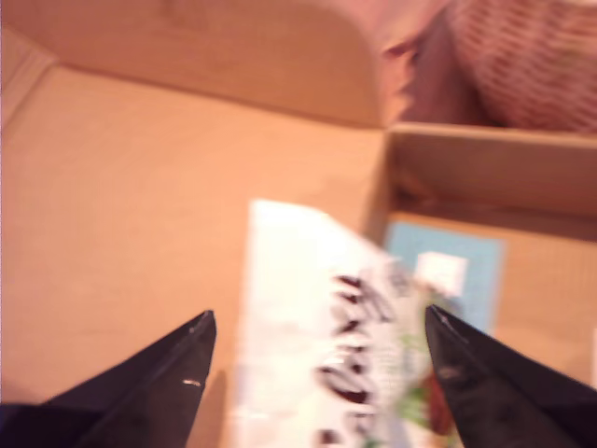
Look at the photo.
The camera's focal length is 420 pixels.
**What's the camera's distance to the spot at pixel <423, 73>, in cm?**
Roughly 30.8 cm

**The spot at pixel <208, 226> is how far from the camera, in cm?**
Roughly 20.3 cm

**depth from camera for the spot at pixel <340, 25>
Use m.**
Roughly 0.168 m

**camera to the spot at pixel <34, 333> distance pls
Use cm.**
Roughly 18.9 cm

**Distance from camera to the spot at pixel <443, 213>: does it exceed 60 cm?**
Nope

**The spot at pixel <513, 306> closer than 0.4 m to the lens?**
Yep

